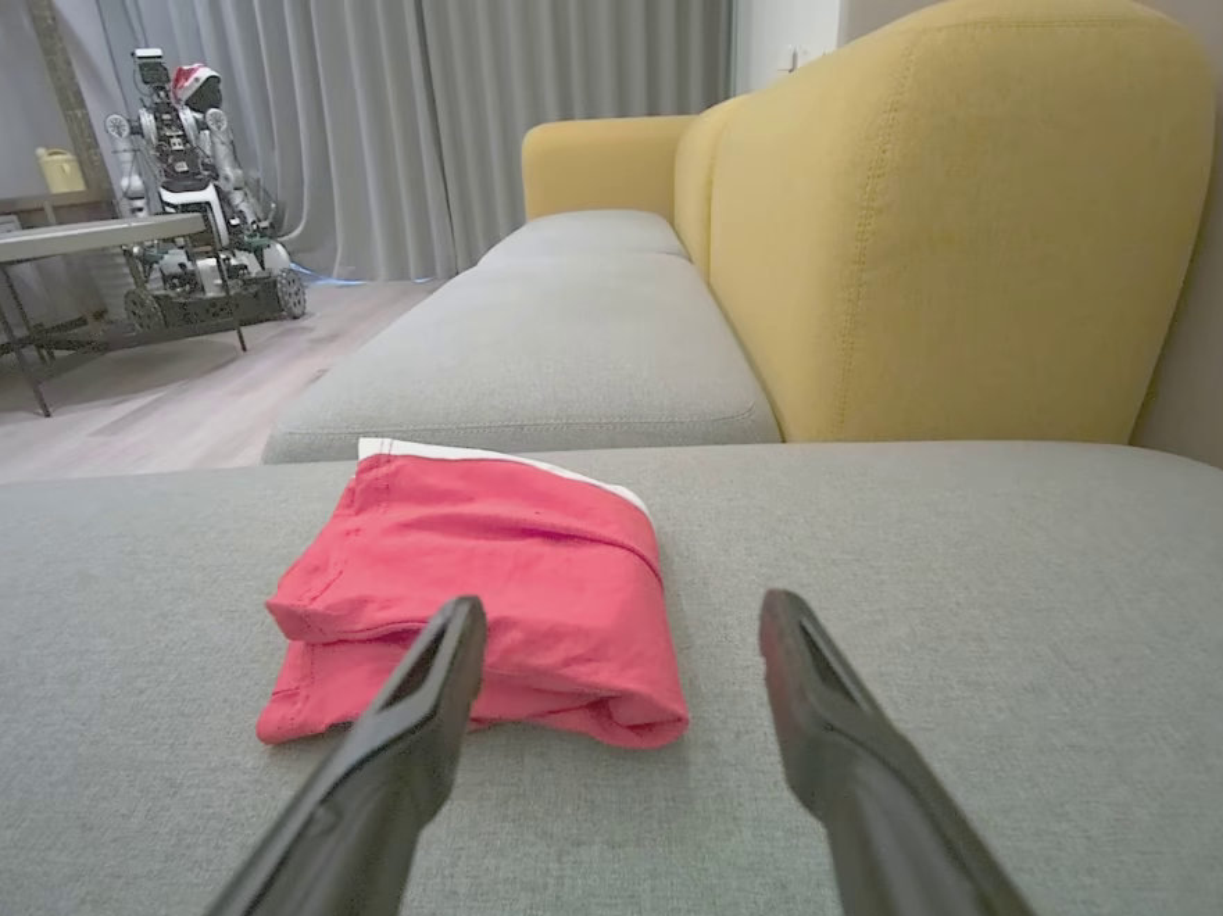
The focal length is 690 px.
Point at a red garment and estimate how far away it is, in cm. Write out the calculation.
Pixel: (490, 525)
Endpoints: (279, 589), (663, 595)
Apparent span = √((663 - 279)² + (595 - 589)²) = 384 px
Actual span ≈ 15.2 cm
Depth = focal length · actual span / apparent span = 690 · 15.2 / 384 = 27.3 cm
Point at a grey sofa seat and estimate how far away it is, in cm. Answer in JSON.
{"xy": [1187, 691], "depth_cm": 27.1}
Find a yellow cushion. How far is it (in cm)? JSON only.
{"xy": [965, 168], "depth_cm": 53.6}
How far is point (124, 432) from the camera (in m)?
1.790
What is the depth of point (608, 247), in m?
1.653
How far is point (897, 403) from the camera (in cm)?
63.6
